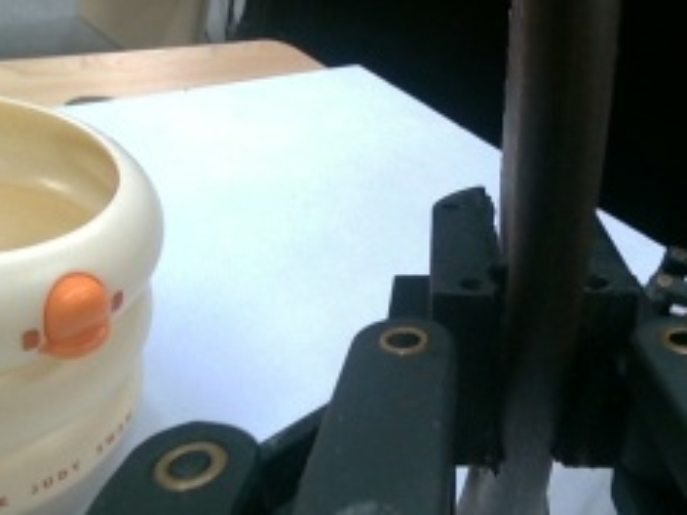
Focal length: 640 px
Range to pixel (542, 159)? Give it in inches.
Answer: 2.6
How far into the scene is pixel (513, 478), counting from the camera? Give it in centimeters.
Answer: 8.5
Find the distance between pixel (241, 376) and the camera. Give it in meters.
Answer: 0.274
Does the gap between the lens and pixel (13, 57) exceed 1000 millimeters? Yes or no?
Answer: yes
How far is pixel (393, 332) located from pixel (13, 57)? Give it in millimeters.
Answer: 2029
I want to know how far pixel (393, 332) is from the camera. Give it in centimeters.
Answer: 7.8
